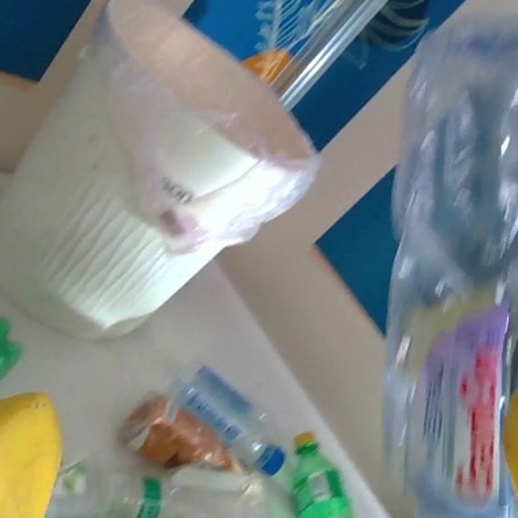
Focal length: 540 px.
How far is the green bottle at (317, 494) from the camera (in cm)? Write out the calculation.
True span ≈ 5.9 cm
Endpoints: (295, 503), (342, 486)
Apparent span = √((342 − 295)² + (503 − 486)²) = 50 px
Distance = focal length × true span / apparent span = 540 × 5.9 / 50 = 63.7 cm
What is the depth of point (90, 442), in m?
0.510
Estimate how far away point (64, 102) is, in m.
0.497
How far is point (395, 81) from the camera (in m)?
0.853
